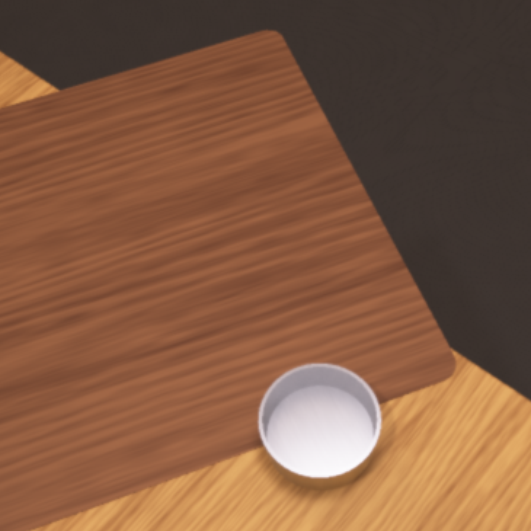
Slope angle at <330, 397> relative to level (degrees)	0 degrees
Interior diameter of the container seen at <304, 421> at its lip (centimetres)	6 cm
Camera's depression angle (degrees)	56 degrees
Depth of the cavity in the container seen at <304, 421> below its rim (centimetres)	2 cm
